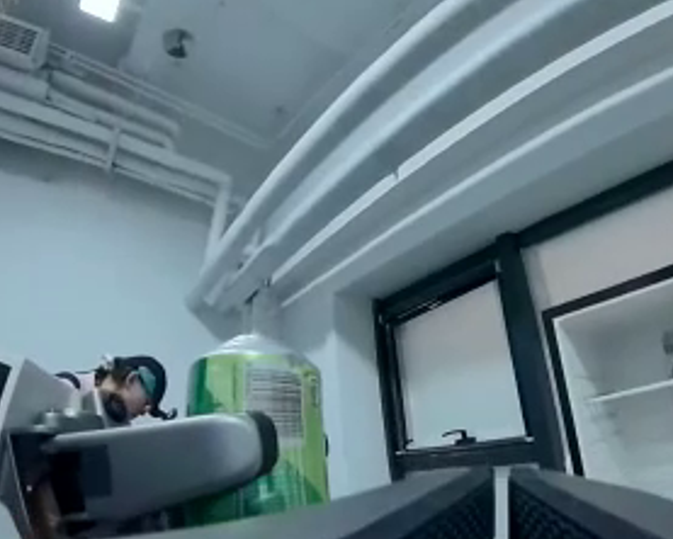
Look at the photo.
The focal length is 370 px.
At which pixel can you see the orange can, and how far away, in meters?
This photo doesn't show any orange can.

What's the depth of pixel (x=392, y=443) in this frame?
It's roughly 1.83 m from the lens.

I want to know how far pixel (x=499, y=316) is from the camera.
About 1.45 m from the camera.

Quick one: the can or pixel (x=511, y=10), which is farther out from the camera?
Pixel (x=511, y=10) is more distant.

